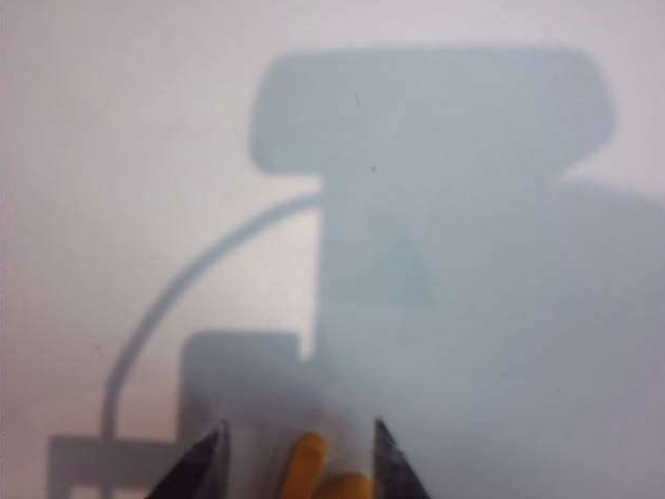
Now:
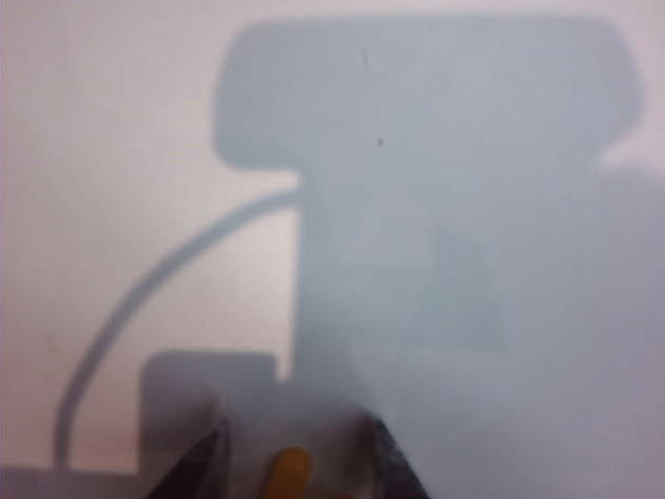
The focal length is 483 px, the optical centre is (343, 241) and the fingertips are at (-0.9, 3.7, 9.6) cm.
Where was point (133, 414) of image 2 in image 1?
[174, 387]
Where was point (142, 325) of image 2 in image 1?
[183, 309]
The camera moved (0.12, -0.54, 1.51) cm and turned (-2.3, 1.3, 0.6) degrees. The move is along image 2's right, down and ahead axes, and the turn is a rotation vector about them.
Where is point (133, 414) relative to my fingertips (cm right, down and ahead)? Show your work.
In image 1: (174, 387)
Lens distortion: small
Corrected for the turn = (174, 387) rotated by (2.3, -1.3, -0.6) degrees = (165, 369)
Parallax in y = 369 - 414 = -45 px
Pixels from centre = 369 - 241 = 128 px
Depth = (focal length * move down - pixels from centre * move ahead) / parallax = (483 * (-0.54) - 128 * 1.51) / (-45) = (-260.82 - 193.28) / (-45) = -454.1 / (-45) = 10.1 cm
Right of the camera = (x - centre x) * depth / focal length = (133 - 343) * 10.1 / 483 = -4.4 cm
Down from the camera = (y - centre y) * depth / focal length = (414 - 241) * 10.1 / 483 = 3.6 cm
From the fingertips = (right, down, depth) - fingertips = (-4.4, 3.6, 10.1) - (-0.9, 3.7, 9.6) = (-3.5, -0.1, 0.5) cm
Between the fingers? maybe
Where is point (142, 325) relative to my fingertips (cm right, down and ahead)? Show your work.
In image 1: (183, 309)
Lens distortion: small
Corrected for the turn = (183, 309) rotated by (2.3, -1.3, -0.6) degrees = (172, 292)
Parallax in y = 292 - 325 = -33 px
Pixels from centre = 292 - 241 = 51 px
Depth = (focal length * move down - pixels from centre * move ahead) / parallax = (483 * (-0.54) - 51 * 1.51) / (-33) = (-260.82 - 77.01) / (-33) = -337.83 / (-33) = 10.2 cm
Right of the camera = (x - centre x) * depth / focal length = (142 - 343) * 10.2 / 483 = -4.2 cm
Down from the camera = (y - centre y) * depth / focal length = (325 - 241) * 10.2 / 483 = 1.8 cm
From the fingertips = (right, down, depth) - fingertips = (-4.2, 1.8, 10.2) - (-0.9, 3.7, 9.6) = (-3.3, -1.9, 0.6) cm
Between the fingers? maybe
